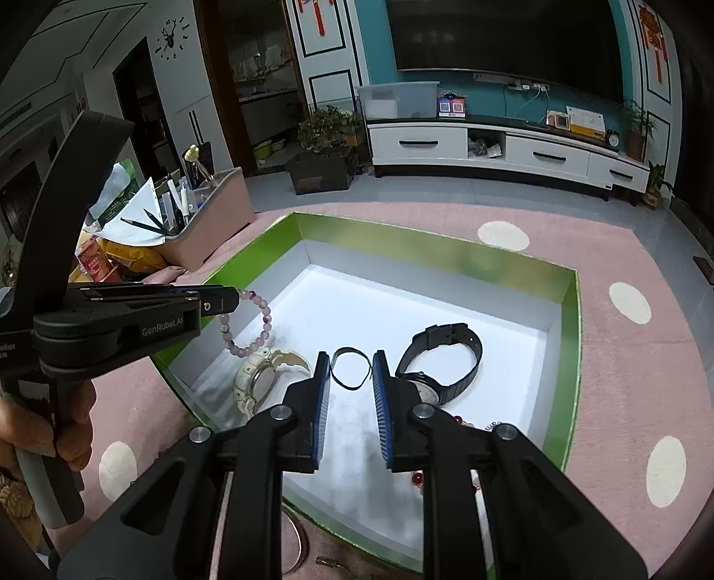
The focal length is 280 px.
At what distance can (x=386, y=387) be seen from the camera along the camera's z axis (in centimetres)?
9.4

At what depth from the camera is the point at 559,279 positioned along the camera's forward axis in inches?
6.38

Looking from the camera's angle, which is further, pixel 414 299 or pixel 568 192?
pixel 568 192

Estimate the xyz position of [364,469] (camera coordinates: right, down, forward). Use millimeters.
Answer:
(7, 117, 151)

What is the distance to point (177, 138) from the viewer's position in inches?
84.84

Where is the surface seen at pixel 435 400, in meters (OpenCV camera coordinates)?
(0.054, 0.073, 0.165)

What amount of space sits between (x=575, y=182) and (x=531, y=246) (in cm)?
165.7

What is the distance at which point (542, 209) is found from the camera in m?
1.186

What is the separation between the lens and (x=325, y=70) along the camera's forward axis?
1.471 m

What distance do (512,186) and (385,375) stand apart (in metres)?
1.749

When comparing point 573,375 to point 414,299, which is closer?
point 573,375

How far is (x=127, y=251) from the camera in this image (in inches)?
12.77

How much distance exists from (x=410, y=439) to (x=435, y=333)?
0.470 ft

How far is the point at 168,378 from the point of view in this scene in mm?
145

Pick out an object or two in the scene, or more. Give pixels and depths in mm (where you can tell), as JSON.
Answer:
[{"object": "cream watch", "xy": [263, 379], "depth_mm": 192}, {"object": "bracelet", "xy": [267, 326]}, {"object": "metal bangle", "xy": [301, 543]}, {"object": "thin black ring", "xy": [352, 367]}, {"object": "box", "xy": [567, 357], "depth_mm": 124}]

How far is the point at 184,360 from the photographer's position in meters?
0.208

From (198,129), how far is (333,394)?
9.509 feet

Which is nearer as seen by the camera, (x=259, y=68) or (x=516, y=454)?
(x=516, y=454)
